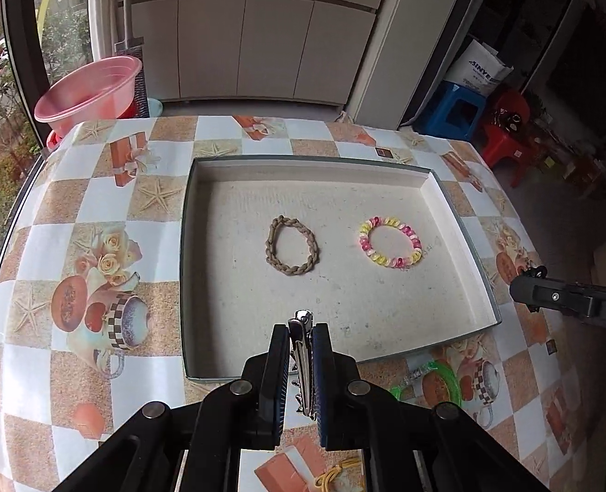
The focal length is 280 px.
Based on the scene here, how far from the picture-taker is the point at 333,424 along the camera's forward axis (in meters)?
0.062

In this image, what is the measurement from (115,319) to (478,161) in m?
0.602

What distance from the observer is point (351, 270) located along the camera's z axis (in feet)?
0.864

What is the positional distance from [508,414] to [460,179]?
0.342m

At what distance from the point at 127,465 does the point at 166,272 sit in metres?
0.207

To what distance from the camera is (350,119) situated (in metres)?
1.353

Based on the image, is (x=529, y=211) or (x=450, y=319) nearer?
(x=450, y=319)

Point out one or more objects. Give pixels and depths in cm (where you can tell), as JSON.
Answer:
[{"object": "green bangle", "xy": [437, 375]}, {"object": "silver toothed hair clip", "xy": [302, 359], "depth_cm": 12.2}, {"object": "brown braided bracelet", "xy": [293, 244]}, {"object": "shallow grey tray", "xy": [460, 239], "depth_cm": 29.1}, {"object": "pink basin", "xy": [89, 90], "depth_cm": 70.4}, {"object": "pink-and-yellow coil bracelet", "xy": [390, 242]}]

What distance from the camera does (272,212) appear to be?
11.18 inches

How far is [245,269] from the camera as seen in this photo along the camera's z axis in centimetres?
24.4

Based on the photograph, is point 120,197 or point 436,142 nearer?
point 120,197

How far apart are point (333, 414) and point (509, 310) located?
33.3 cm

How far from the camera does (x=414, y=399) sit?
0.209m

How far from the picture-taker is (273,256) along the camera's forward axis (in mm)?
249

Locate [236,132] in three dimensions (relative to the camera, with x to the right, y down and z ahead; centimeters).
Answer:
(-8.9, -15.2, 35.2)

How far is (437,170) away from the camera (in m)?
0.390

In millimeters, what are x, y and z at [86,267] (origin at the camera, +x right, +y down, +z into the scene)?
(-199, 18, 206)

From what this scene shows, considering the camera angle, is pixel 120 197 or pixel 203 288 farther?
pixel 120 197
